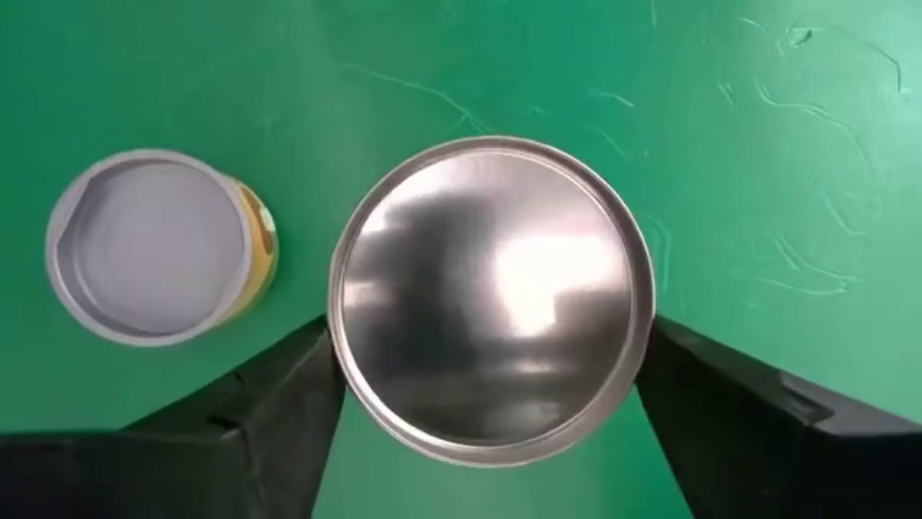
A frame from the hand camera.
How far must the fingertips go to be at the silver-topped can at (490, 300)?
1 centimeter

